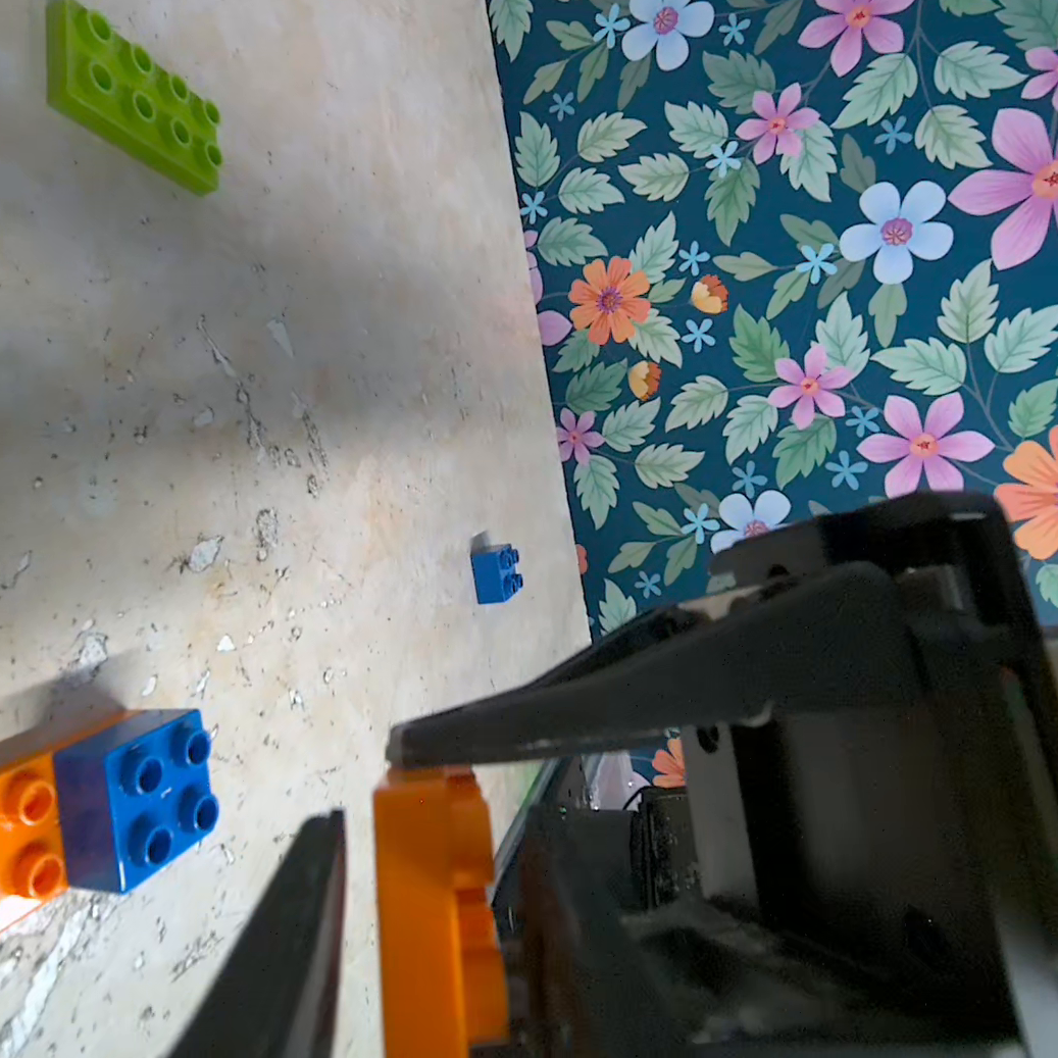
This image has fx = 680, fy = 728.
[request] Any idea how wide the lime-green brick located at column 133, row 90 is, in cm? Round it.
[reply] About 3 cm across.
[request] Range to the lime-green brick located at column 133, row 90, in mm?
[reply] It's 229 mm away.
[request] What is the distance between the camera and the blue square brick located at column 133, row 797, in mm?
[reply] 166 mm or so.
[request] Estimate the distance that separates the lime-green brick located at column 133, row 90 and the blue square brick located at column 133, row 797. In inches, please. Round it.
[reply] The distance is about 8 in.
